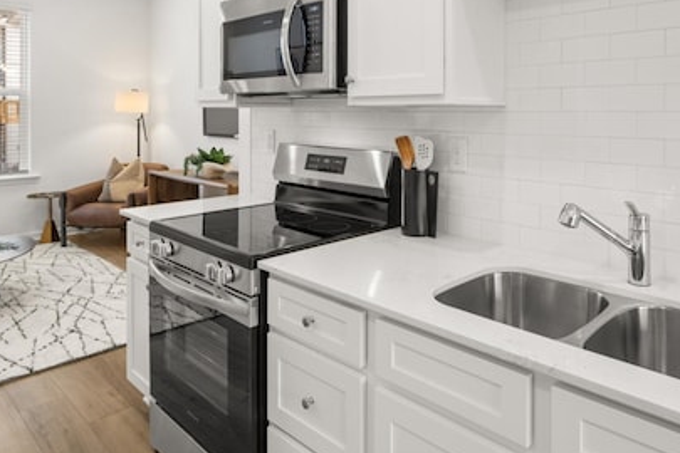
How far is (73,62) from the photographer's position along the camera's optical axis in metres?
6.68

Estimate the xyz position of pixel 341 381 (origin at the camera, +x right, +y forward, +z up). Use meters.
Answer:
(0.01, 1.53, -0.40)

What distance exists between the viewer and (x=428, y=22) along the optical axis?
5.75 ft

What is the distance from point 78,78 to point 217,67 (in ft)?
15.2

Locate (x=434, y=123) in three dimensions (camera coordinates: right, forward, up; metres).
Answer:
(0.35, 2.14, 0.38)

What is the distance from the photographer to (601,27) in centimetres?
162

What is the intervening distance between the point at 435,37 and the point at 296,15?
2.01 ft

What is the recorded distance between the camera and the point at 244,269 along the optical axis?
1.77m

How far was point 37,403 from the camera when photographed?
2968 millimetres

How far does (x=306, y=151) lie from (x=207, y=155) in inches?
130

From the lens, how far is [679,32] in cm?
145

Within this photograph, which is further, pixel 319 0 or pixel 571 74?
pixel 319 0

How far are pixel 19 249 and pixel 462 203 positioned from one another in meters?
3.49

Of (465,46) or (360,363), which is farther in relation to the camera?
(465,46)

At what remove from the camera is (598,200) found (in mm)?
1666

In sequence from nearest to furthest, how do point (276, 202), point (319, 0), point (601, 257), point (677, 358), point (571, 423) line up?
1. point (571, 423)
2. point (677, 358)
3. point (601, 257)
4. point (319, 0)
5. point (276, 202)

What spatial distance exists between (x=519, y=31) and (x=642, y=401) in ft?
4.34

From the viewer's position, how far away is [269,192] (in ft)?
9.86

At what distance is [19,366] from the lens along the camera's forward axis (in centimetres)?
337

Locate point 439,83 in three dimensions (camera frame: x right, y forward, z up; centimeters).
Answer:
(30, 174, 43)

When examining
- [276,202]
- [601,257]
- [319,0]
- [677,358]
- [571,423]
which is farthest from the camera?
[276,202]

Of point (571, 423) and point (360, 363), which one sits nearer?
point (571, 423)

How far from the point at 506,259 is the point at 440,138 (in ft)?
1.91
